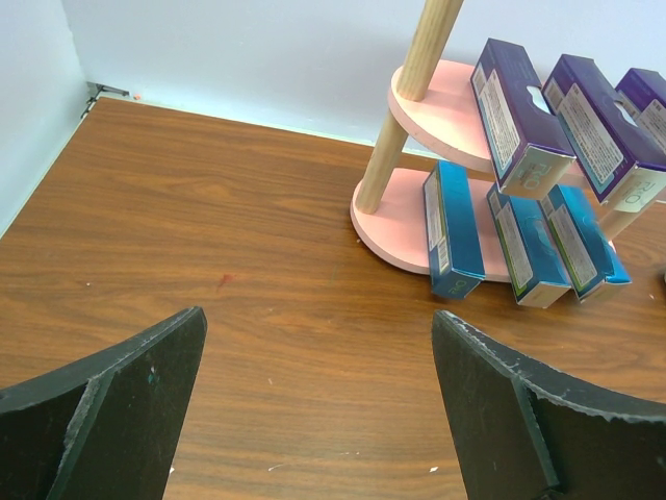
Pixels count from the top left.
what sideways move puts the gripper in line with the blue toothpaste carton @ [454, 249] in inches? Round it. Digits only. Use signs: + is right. 5
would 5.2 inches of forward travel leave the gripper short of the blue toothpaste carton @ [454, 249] yes
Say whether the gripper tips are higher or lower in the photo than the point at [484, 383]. higher
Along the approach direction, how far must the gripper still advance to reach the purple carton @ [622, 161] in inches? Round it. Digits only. 8
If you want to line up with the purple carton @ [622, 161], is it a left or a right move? right
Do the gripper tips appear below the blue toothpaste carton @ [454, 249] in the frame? yes
